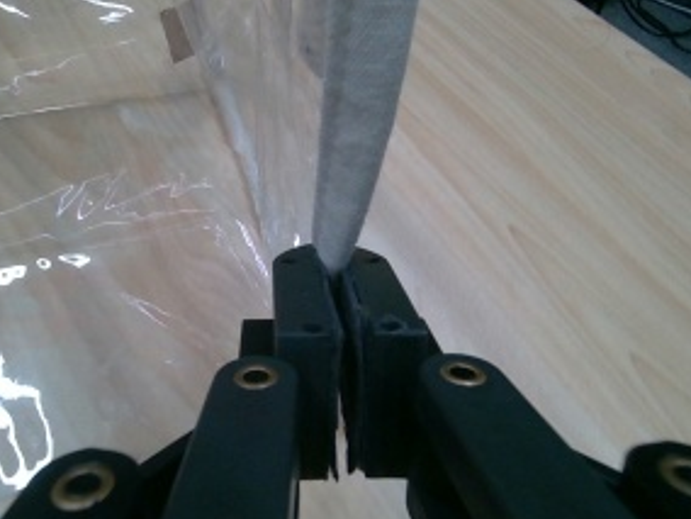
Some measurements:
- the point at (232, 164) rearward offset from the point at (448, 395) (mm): 195
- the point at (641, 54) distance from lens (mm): 361
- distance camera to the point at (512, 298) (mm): 246
